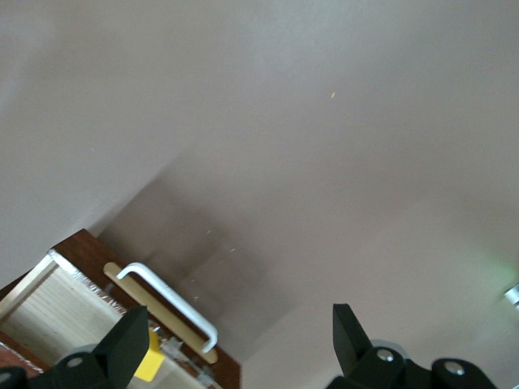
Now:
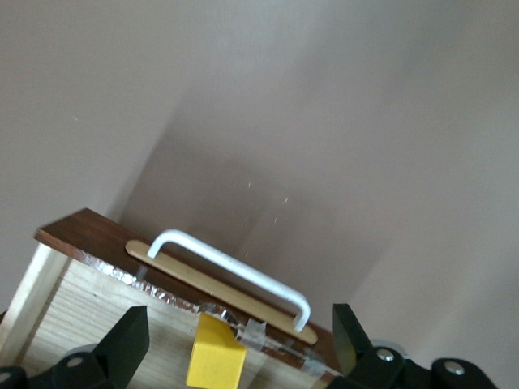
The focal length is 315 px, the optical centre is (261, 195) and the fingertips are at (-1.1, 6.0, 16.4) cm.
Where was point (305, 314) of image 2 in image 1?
[212, 342]
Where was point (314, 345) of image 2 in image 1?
[212, 364]
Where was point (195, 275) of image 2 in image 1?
[144, 297]
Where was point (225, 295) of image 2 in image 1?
[161, 316]
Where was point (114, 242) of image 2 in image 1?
[97, 262]
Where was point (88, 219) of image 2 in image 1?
[84, 239]
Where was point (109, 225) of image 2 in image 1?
[96, 246]
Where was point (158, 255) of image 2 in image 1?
[124, 278]
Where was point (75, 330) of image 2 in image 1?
[51, 309]
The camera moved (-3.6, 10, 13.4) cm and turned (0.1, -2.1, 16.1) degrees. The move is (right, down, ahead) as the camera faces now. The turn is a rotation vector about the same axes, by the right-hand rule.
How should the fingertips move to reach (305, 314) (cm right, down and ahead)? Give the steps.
Match in image 1: (212, 342)
Lens distortion: small
With the camera's turn undone = (212, 342) rotated by (-0.1, 2.1, -16.1) degrees = (266, 348)
Parallax in x = 266 - 305 = -39 px
Pixels from centre = 266 - 261 = 5 px
Depth = (focal length * move right - pixels from centre * move ahead) / parallax = (315 * (-3.6) - 5 * 13.4) / (-39) = (-1134 - 67) / (-39) = -1201 / (-39) = 30.8 cm
Right of the camera = (x - centre x) * depth / focal length = (305 - 261) * 30.8 / 315 = 4.3 cm
Down from the camera = (y - centre y) * depth / focal length = (314 - 195) * 30.8 / 315 = 11.6 cm
From the fingertips = (right, down, depth) - fingertips = (4.3, 11.6, 30.8) - (-1.1, 6.0, 16.4) = (5.4, 5.6, 14.4) cm
Between the fingers? no
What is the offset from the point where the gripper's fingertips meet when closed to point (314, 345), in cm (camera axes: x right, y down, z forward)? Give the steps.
Match in image 1: (212, 364)
Lens distortion: small
With the camera's turn undone = (212, 364) rotated by (-0.1, 2.1, -16.1) degrees = (272, 370)
Parallax in x = 272 - 314 = -42 px
Pixels from centre = 272 - 261 = 11 px
Depth = (focal length * move right - pixels from centre * move ahead) / parallax = (315 * (-3.6) - 11 * 13.4) / (-42) = (-1134 - 147.4) / (-42) = -1281.4 / (-42) = 30.5 cm
Right of the camera: about 5.1 cm
Down from the camera: about 14.7 cm
From the fingertips = (right, down, depth) - fingertips = (5.1, 14.7, 30.5) - (-1.1, 6.0, 16.4) = (6.2, 8.7, 14.1) cm
Between the fingers? no
